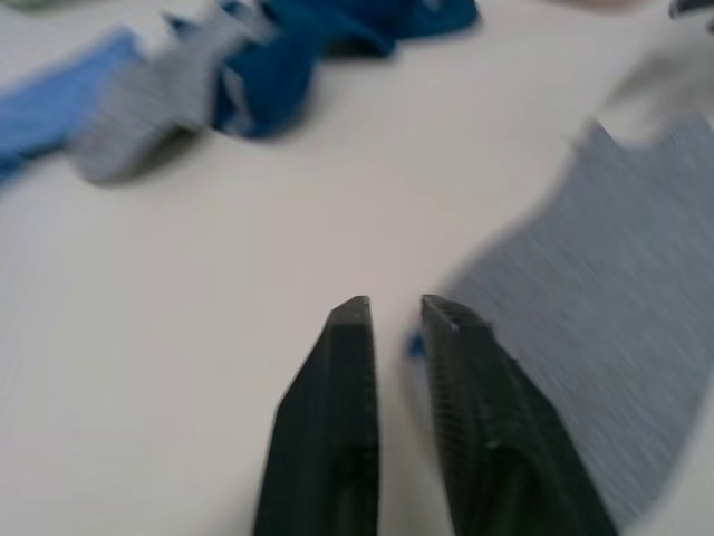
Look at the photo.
Depth difference? the surface at (508,230) vs. the surface at (601,315). I need it in cm.
Looks like 2.8 cm.
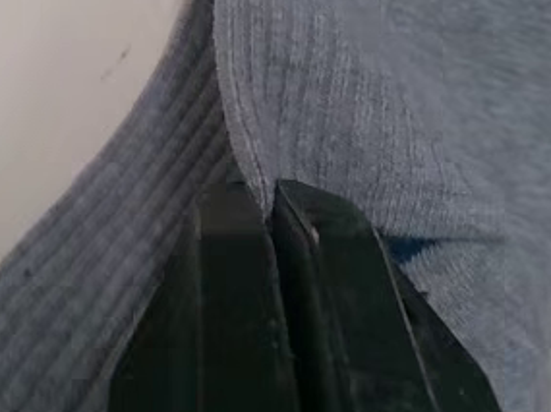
Depth difference? the surface at (167,105) vs. the surface at (126,362). I need it in cm.
Looks like 5.6 cm.
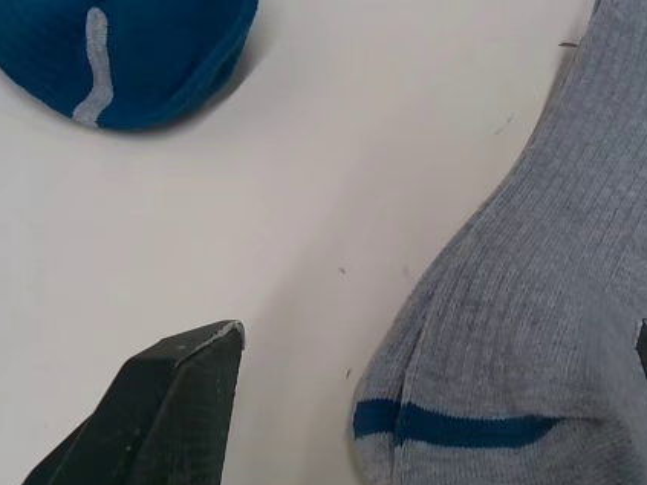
Depth difference? the surface at (606,110) vs. the surface at (349,322). I need it in cm.
Looks like 2.7 cm.
